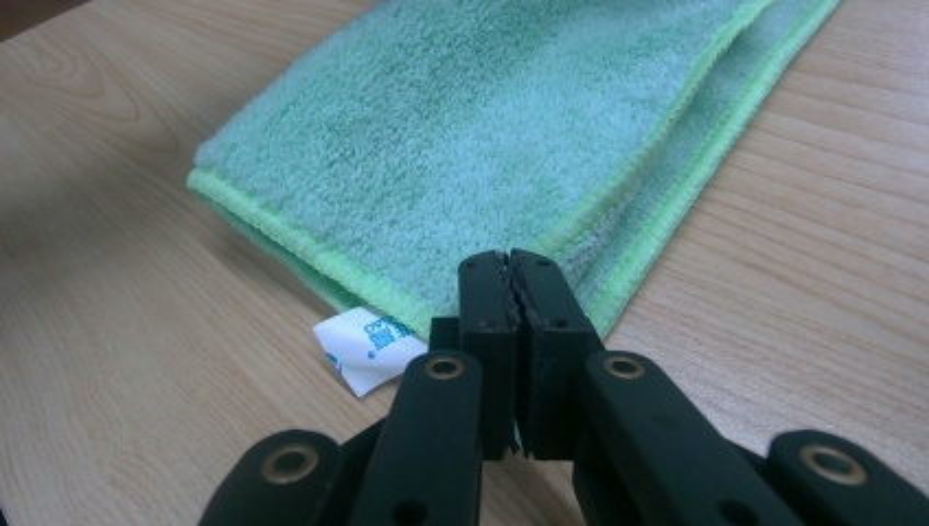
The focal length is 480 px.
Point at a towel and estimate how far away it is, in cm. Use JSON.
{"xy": [494, 132], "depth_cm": 14.2}
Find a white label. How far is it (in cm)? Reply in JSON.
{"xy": [366, 349], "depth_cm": 9.6}
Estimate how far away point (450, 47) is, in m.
0.16
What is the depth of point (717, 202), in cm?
12.6
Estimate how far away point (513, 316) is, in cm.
8.1
